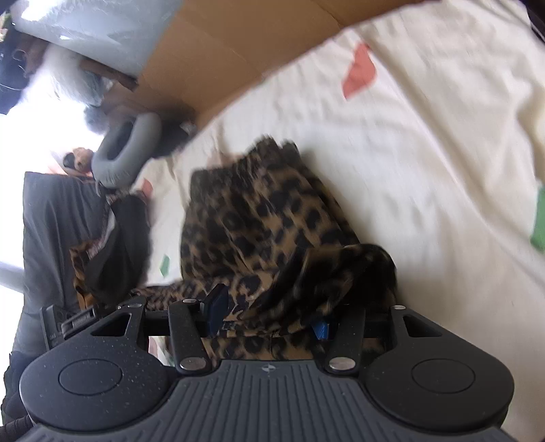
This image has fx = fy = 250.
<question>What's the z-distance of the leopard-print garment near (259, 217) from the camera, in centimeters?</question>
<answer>Approximately 23.8 centimeters</answer>
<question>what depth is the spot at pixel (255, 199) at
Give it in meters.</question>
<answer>Approximately 0.240 meters</answer>
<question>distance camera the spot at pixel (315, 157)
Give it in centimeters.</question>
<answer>Approximately 24.7 centimeters</answer>
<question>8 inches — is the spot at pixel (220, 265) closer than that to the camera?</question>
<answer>No</answer>
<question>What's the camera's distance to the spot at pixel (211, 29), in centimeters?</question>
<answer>Approximately 34.3 centimeters</answer>
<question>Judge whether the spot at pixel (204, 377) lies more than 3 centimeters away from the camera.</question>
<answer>Yes</answer>
